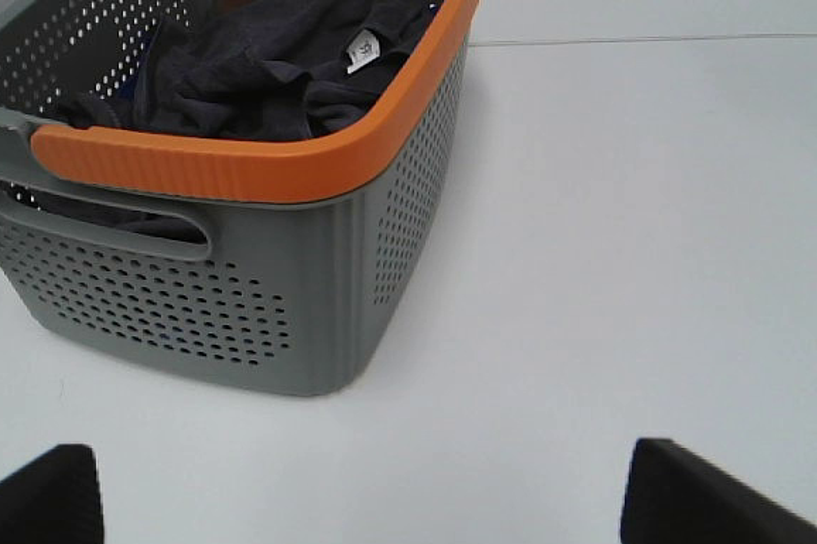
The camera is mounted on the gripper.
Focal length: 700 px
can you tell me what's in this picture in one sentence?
a grey plastic basket with holes in its sides and an orange rim holds dark fabric on a white surface, with two black gripper tips at the bottom edge.
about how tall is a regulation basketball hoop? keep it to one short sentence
a regulation basketball hoop is 10 feet high, or about 3.05 meters.
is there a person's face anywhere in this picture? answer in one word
no
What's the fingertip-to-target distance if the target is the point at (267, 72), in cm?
About 41.8 cm.
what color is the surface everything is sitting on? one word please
white
